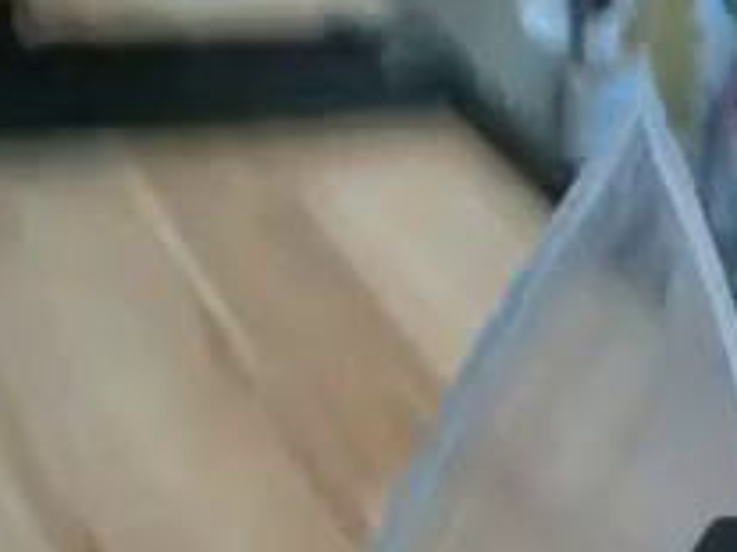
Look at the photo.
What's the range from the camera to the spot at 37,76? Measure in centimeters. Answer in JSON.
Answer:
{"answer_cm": 54.9}
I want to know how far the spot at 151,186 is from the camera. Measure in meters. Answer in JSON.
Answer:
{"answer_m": 0.520}
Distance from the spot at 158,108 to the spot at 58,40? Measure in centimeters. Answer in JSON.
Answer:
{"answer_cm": 5.9}
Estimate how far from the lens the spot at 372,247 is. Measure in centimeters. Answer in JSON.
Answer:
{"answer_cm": 51.2}
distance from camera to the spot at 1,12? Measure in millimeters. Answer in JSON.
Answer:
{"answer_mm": 592}
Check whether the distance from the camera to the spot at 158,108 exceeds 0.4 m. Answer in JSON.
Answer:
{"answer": true}
